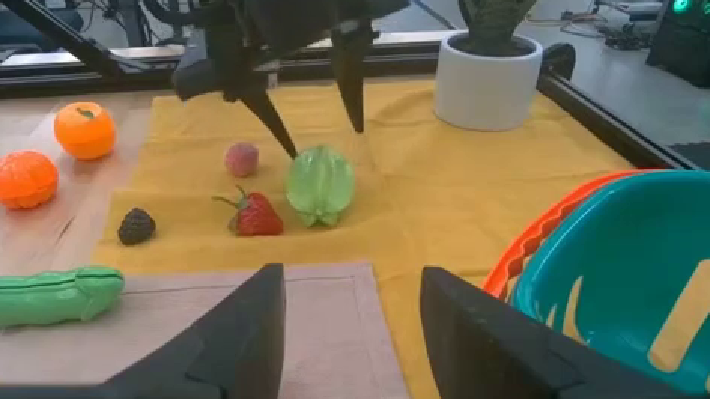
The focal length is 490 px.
- To tow the dark berry further from the centre of the photo, which side of it should the rope be tied to, right or left?
= left
- If you faced the camera, which of your ears, right or left, would be farther from the dark berry?
= left
